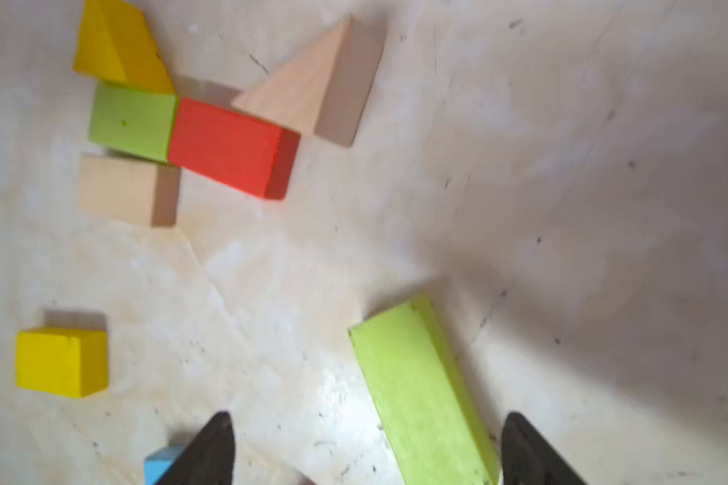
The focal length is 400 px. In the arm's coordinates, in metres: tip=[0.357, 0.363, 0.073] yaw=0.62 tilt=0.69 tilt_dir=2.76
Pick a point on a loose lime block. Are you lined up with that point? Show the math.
Loose lime block: pixel (422, 406)
Spot straight below the gripper: (417, 386)
Error right in the picture ≈ 0.002 m
Error up in the picture ≈ -0.006 m
Picture right, in the arm's axes = (cos(yaw), sin(yaw)) = (cos(0.62), sin(0.62)) = (0.814, 0.581)
Picture up, in the arm's axes = (-sin(yaw), cos(yaw)) = (-0.581, 0.814)
Move = error right × picture right + error up × picture up = 0.002 × (0.814, 0.581) + (-0.006) × (-0.581, 0.814) = (0.005, -0.004) m
New position = tip + move = (0.357, 0.363) + (0.005, -0.004) = (0.362, 0.359) m
Distance to move = √(0.005² + (-0.004)²) = 0.006 m
Lined up (within 0.02 m)? 0.006 < 0.02, so yes
